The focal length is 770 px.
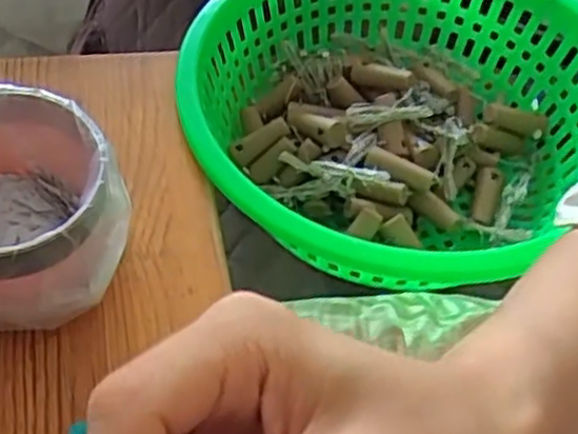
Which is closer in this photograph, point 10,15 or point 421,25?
point 421,25

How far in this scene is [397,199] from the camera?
594 millimetres

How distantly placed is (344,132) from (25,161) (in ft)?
0.831

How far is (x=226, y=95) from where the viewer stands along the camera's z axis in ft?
2.071

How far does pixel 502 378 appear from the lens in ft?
0.717

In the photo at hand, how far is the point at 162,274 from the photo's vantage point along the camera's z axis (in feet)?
1.554

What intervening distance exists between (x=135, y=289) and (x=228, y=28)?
9.77 inches

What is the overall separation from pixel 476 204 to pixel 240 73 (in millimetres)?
214

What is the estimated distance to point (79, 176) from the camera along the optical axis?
453mm

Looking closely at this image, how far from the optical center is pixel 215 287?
476 millimetres

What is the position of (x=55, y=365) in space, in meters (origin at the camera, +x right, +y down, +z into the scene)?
(-0.131, 0.083, 0.429)

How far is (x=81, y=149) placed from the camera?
436 mm

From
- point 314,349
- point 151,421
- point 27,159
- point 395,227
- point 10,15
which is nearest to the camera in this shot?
point 151,421

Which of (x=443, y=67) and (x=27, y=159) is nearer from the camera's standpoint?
(x=27, y=159)

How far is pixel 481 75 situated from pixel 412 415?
54.5 cm

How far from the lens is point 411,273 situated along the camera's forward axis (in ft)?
1.587

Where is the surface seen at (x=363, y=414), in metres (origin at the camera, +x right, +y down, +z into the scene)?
(0.015, 0.041, 0.172)

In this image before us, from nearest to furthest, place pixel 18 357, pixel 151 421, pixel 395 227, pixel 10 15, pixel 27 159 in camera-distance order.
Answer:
pixel 151 421 < pixel 18 357 < pixel 27 159 < pixel 395 227 < pixel 10 15

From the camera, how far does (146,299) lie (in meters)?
0.460

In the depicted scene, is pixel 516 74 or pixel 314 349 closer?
pixel 314 349

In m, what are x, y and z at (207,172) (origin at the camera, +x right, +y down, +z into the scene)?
(-0.054, -0.030, 0.513)

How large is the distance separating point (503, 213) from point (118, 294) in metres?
0.308

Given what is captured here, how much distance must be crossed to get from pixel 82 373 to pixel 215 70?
27.6 cm
